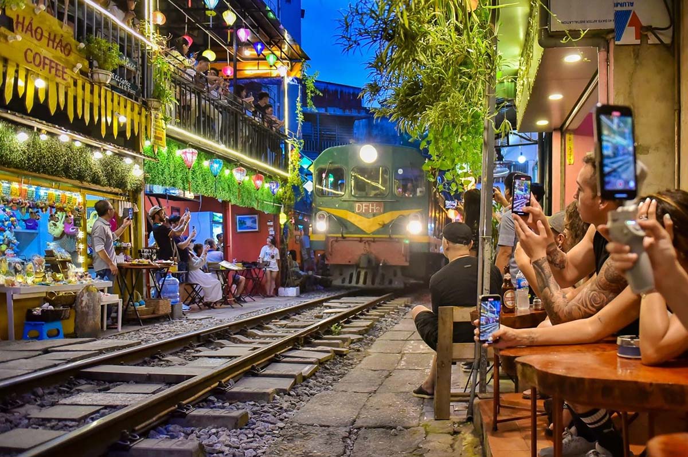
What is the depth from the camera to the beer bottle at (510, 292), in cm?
394.7
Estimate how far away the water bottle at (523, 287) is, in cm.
403.1
